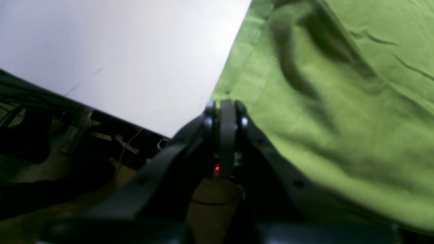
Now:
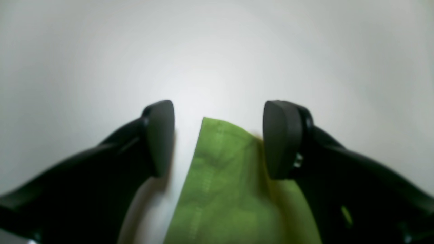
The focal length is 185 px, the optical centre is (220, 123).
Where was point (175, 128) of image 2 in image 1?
out of view
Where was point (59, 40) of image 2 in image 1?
out of view
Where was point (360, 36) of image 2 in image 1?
out of view
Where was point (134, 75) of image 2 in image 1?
out of view
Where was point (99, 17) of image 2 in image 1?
out of view
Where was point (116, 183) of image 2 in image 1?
on the gripper
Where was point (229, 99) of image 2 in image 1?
out of view
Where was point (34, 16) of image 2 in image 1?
out of view
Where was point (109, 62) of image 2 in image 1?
out of view
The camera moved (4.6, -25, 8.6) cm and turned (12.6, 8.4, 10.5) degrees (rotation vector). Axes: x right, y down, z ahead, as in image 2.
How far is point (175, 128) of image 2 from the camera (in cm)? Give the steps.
Same point in image 1: out of view, so can't triangulate
Depth by eye: about 14.3 cm
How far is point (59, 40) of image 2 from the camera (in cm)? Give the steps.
Same point in image 1: out of view, so can't triangulate
Depth by eye: about 16.2 cm
